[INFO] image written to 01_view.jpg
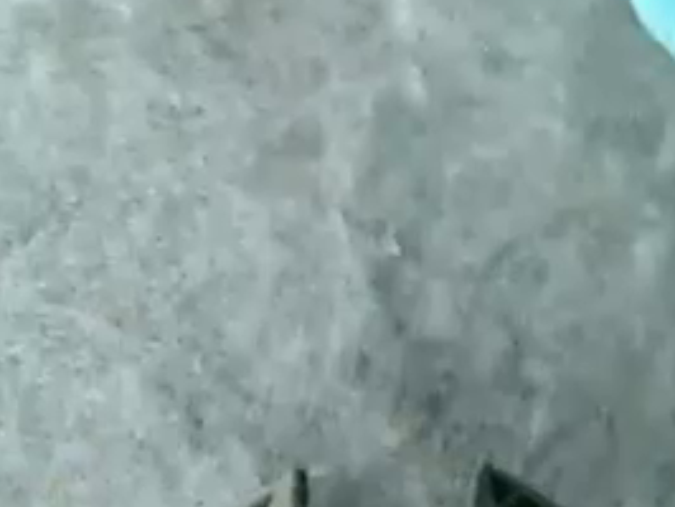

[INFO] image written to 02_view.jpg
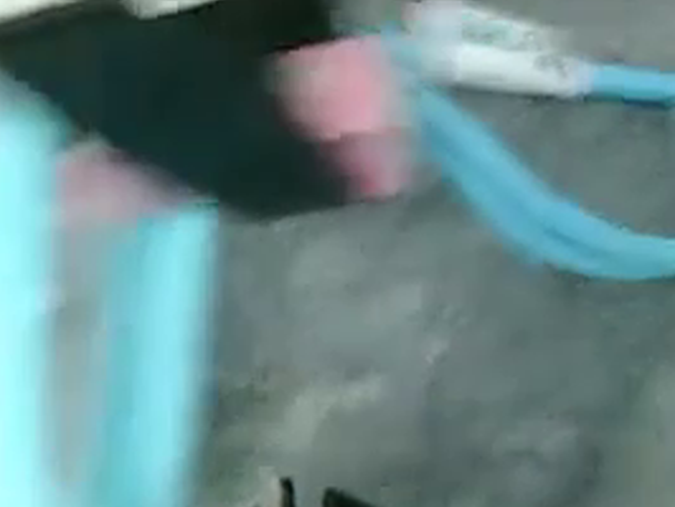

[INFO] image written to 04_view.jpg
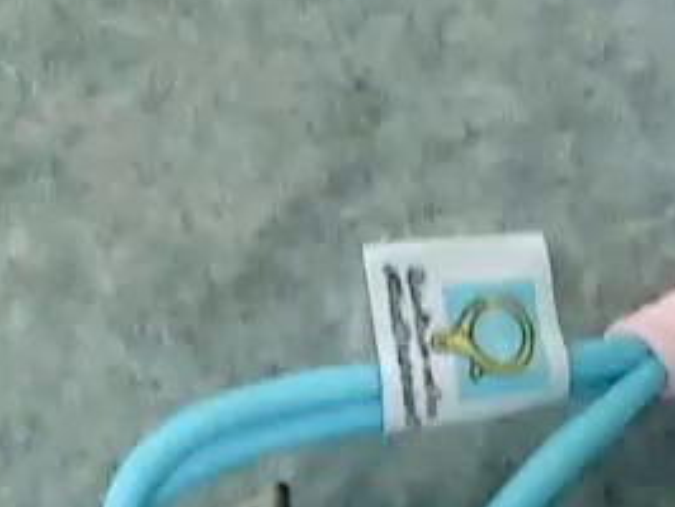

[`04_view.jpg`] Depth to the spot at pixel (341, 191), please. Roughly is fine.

21 centimetres

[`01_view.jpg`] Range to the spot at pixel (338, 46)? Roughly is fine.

18 centimetres

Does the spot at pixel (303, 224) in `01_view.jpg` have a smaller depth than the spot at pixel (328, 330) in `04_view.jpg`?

yes

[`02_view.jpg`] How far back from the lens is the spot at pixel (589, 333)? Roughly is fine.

20 centimetres

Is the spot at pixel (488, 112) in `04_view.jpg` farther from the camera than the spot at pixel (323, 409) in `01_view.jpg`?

yes

